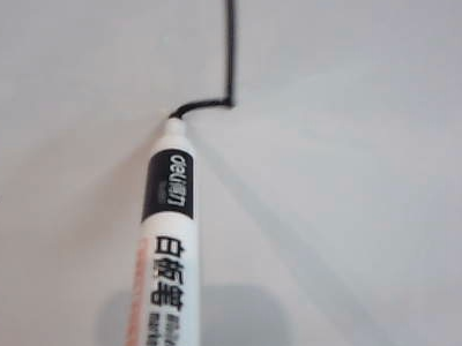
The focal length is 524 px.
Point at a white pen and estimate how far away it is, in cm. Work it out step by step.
Pixel: (164, 281)
Edge pixels: (132, 303), (200, 307)
Apparent size = sqrt((200 - 132)^2 + (307 - 303)^2) = 68 px
Actual size ≈ 1.5 cm
Depth = focal length * actual size / apparent size = 524 * 1.5 / 68 = 11.6 cm
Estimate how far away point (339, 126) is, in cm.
15.6
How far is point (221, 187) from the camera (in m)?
0.183
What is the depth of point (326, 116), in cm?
15.6
